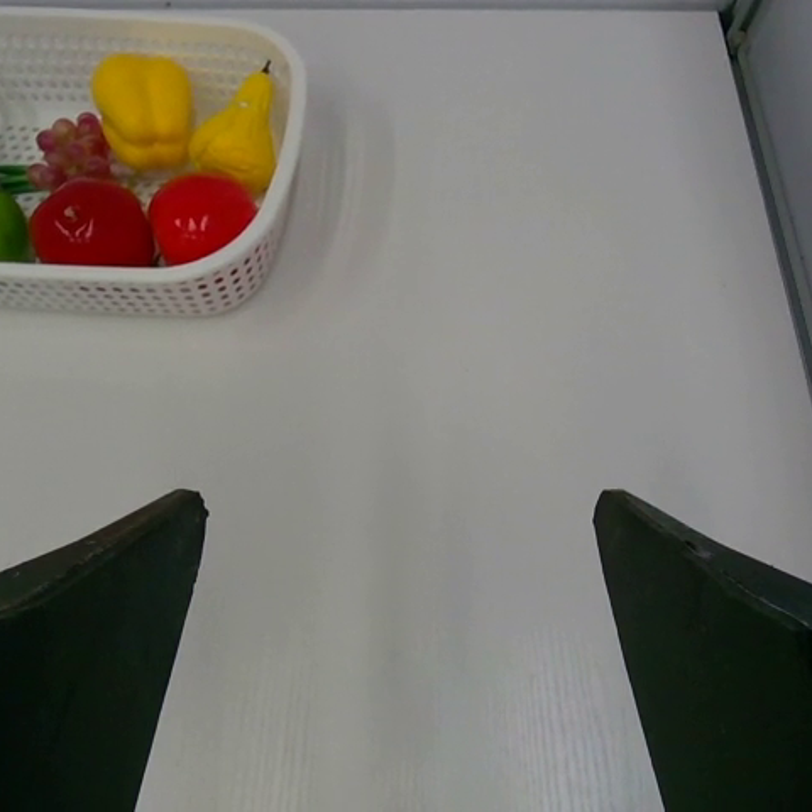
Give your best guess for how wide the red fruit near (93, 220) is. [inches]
Looks like 2.9 inches.
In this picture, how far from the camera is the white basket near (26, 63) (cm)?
It's about 53.7 centimetres away.
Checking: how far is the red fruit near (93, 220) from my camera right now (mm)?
Roughly 424 millimetres.
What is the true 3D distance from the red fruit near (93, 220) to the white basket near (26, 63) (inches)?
Around 8.9 inches.
